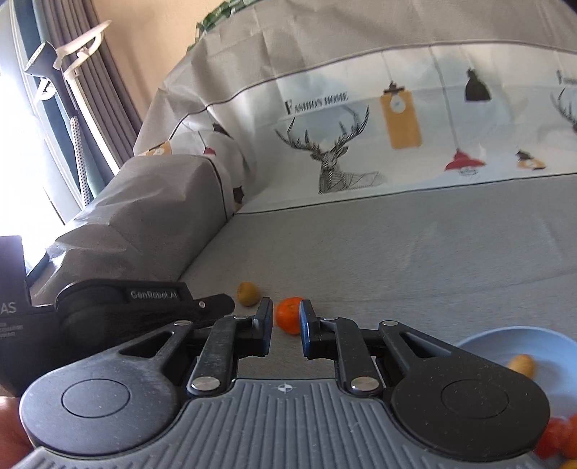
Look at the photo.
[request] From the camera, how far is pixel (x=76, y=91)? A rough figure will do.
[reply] 53 centimeters
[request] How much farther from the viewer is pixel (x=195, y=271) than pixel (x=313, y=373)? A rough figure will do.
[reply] 17 centimeters
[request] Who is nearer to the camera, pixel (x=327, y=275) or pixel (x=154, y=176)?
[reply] pixel (x=327, y=275)
